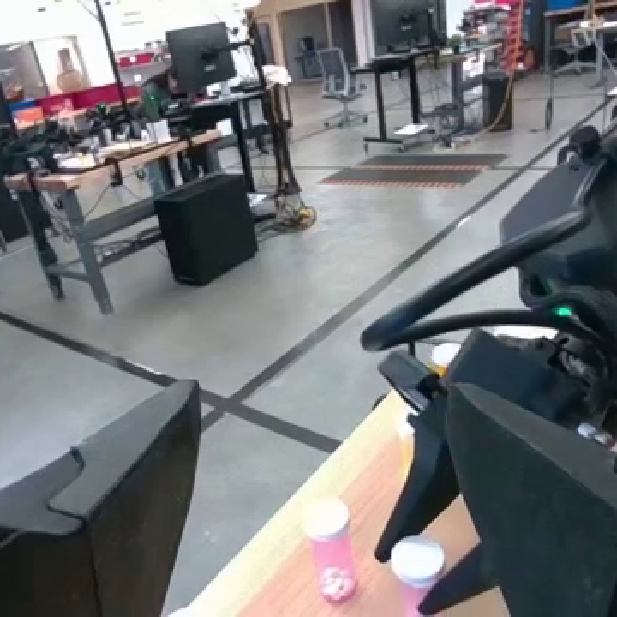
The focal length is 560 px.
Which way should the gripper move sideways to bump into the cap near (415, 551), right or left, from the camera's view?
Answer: Right
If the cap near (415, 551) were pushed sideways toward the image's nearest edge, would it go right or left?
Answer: Right
